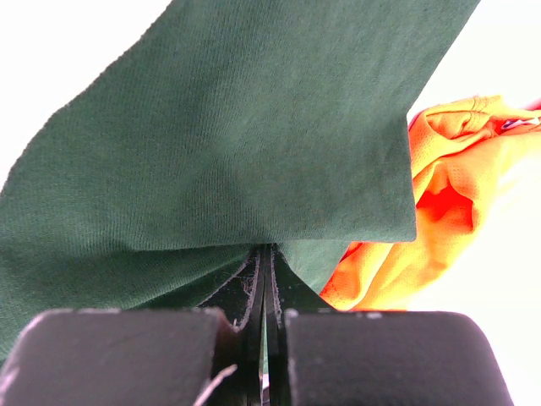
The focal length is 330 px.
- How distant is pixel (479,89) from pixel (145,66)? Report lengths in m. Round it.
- Looks like 0.18 meters.
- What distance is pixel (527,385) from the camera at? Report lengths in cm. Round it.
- Estimated at 40 centimeters.
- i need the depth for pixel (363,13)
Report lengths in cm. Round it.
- Roughly 10 centimeters from the viewpoint.
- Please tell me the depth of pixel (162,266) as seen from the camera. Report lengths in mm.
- Its depth is about 114 millimeters.
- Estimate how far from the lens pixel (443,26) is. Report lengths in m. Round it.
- Looks like 0.13 meters.
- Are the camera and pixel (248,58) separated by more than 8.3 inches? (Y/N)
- N
